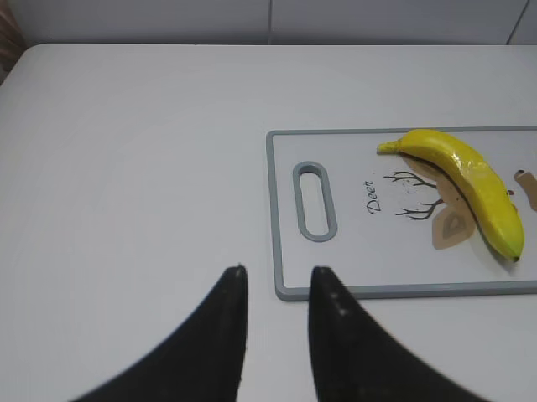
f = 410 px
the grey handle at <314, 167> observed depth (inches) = 19
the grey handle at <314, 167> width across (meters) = 0.04
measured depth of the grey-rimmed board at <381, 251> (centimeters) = 41
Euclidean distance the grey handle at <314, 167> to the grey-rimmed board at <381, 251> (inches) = 5
